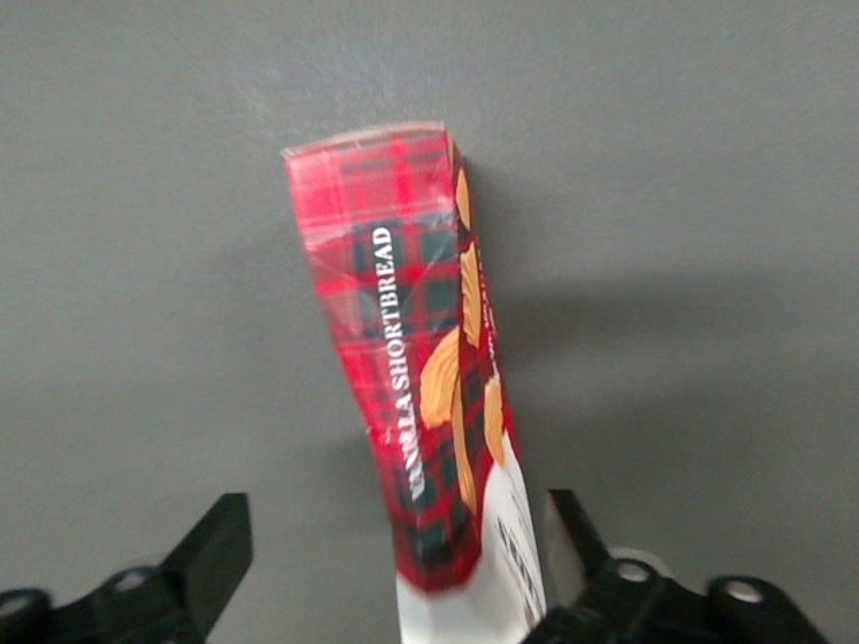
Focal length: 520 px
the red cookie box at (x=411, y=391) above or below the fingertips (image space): above
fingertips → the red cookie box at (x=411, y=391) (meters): 0.048
